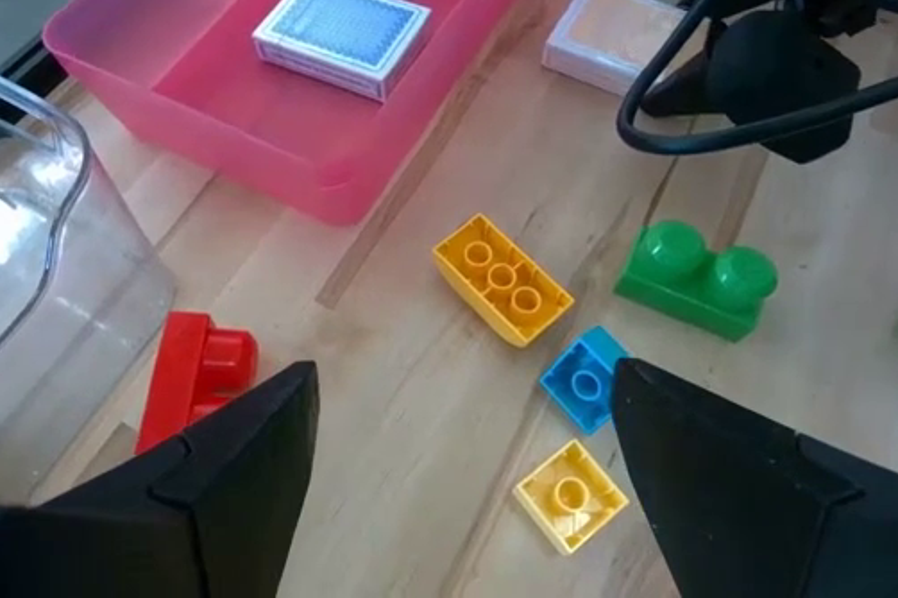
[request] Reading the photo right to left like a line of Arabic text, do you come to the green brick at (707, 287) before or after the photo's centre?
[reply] before
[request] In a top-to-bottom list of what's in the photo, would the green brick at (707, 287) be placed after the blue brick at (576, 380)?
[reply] no
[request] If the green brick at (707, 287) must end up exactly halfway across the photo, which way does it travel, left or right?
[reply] left
